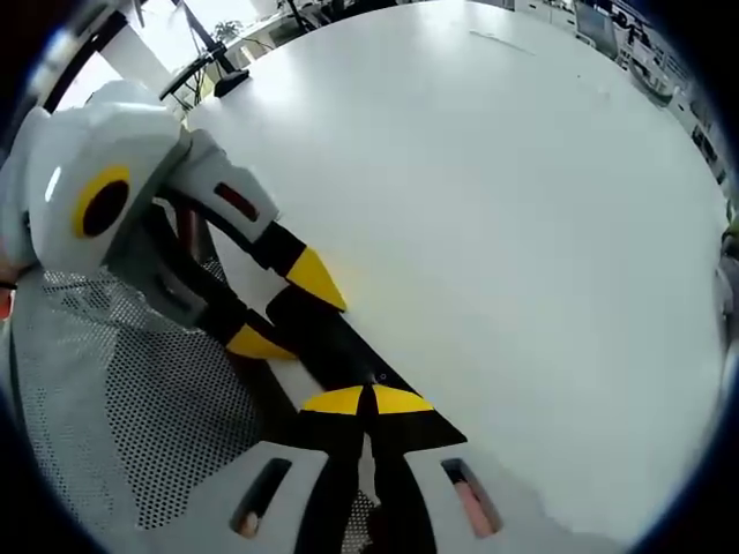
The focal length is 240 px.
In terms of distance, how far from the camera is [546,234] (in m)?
0.147

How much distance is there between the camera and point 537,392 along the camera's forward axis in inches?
4.65

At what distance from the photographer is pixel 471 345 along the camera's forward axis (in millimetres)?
139

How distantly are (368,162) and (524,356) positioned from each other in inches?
7.78

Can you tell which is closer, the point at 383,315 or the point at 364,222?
the point at 383,315

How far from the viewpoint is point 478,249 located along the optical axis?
156 mm

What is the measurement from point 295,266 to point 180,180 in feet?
0.250

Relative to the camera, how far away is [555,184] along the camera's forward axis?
155 mm

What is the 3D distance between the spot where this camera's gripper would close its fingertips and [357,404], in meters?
0.043

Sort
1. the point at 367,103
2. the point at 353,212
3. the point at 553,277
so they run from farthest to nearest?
1. the point at 367,103
2. the point at 353,212
3. the point at 553,277

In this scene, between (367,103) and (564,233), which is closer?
(564,233)

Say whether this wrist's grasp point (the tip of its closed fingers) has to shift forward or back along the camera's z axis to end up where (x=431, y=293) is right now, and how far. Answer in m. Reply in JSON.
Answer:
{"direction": "forward", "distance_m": 0.028}

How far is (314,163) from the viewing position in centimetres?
21.5

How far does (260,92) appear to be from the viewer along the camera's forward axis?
321 millimetres

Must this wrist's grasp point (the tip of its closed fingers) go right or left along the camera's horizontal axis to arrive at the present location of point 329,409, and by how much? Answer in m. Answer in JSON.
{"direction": "left", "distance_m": 0.026}

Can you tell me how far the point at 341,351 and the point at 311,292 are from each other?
42 mm

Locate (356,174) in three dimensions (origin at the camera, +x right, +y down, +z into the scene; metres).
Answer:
(-0.010, -0.088, 0.198)

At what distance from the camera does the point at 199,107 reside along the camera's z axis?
1.389 ft

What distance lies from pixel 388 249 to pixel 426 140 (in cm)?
11.7

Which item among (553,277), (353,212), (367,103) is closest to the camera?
(553,277)

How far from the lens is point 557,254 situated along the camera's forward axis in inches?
5.54

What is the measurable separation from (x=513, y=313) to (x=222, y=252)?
0.827ft

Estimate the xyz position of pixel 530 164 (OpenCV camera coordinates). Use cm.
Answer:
(14.6, -10.0, 16.5)

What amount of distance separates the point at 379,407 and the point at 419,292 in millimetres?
88

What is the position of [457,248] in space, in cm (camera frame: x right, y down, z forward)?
(6.2, -1.9, 16.0)

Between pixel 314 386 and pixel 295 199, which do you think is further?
pixel 295 199

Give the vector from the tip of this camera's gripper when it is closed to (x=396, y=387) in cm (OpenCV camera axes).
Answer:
(0.6, 1.1, 0.7)
